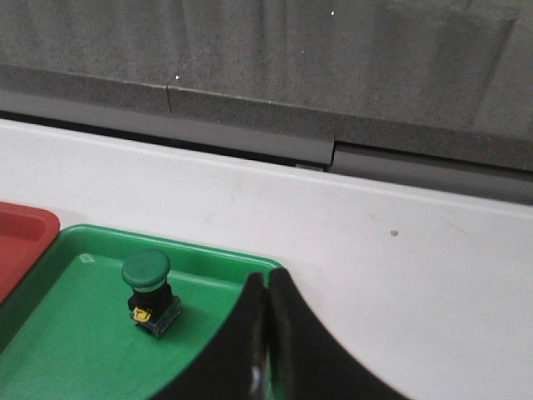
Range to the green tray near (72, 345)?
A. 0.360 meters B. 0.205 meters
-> A
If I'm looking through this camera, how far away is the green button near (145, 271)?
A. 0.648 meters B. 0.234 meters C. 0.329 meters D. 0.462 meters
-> C
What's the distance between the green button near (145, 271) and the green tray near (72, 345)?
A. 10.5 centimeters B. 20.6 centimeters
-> A
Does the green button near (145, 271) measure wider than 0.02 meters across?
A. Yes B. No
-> A
